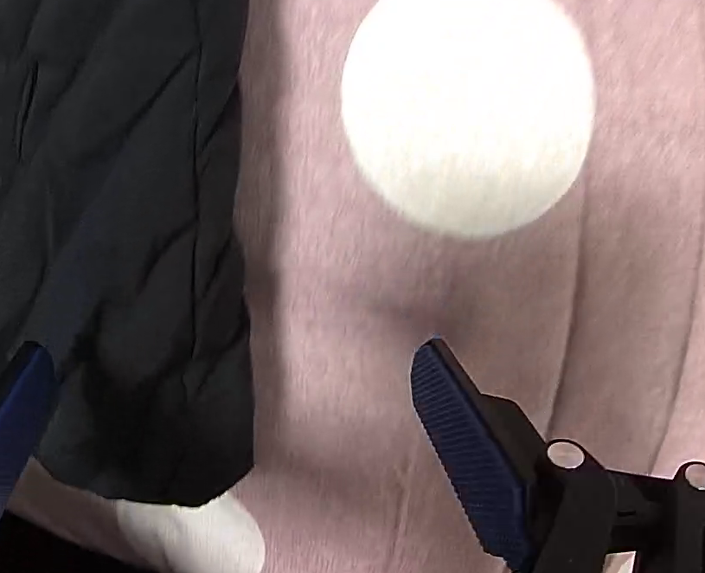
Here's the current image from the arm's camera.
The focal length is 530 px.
Operator: closer one? the surface at (157, 206) / the surface at (520, 488)
1. the surface at (157, 206)
2. the surface at (520, 488)
Robot: 2
Operator: Tell me the distance from the camera to the surface at (545, 484).
1. 8.1 cm
2. 14.9 cm
Robot: 1
Operator: Of the two, the surface at (599, 531) and the surface at (221, 231), which one is farther back?
1. the surface at (599, 531)
2. the surface at (221, 231)
Robot: 2
Operator: Depth to the surface at (589, 477), please.
1. 4.1 cm
2. 1.1 cm
3. 2.1 cm
4. 8.0 cm
Robot: 4
Operator: Please estimate how far the surface at (599, 531) lies from the surface at (589, 477).
1. 3.0 cm
2. 1.4 cm
Robot: 2
Operator: what depth is the surface at (231, 61) at
1. 21.8 cm
2. 13.6 cm
Robot: 2
Operator: If you stretched a string from the surface at (157, 206) straight to the surface at (221, 231), how long would it be (centimetres)?
Robot: 2.0 cm
Operator: I need the actual distance from the surface at (231, 61) to the surface at (545, 484), not the on-screen one.
1. 12.9 cm
2. 7.1 cm
3. 23.4 cm
Robot: 1
